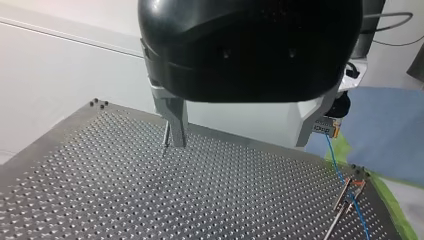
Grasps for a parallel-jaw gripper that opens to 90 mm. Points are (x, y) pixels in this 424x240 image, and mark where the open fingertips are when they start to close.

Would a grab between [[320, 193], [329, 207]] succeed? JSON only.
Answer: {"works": false, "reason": "misses"}

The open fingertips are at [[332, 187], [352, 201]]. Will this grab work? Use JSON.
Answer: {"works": true}

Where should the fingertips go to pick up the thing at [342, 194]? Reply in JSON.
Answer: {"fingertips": [[333, 188], [352, 199]]}

